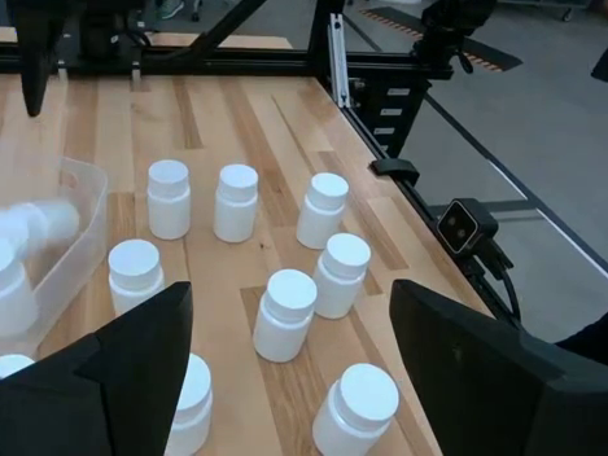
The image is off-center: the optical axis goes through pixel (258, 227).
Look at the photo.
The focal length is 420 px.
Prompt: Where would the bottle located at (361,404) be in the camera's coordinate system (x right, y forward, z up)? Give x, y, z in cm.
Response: [5.9, 24.1, -10.3]

